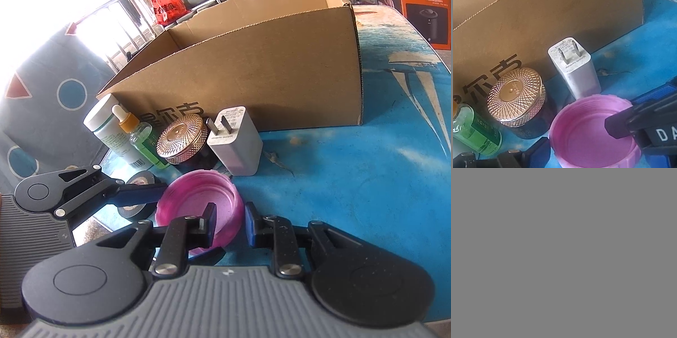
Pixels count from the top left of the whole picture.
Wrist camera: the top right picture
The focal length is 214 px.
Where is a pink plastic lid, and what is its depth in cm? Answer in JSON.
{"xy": [596, 142], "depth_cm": 15.0}
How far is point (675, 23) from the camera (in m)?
0.248
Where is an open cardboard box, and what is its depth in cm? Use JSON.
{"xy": [527, 10], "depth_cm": 17.0}
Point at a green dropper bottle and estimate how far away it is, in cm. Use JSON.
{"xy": [466, 121], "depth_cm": 15.5}
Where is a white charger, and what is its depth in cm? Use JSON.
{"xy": [574, 67], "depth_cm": 17.2}
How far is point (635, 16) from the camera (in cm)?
24.2
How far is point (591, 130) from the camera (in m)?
0.157
